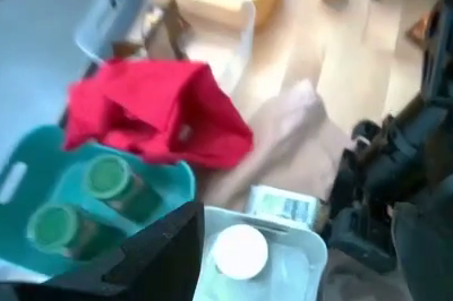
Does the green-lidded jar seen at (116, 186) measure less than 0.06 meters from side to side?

yes

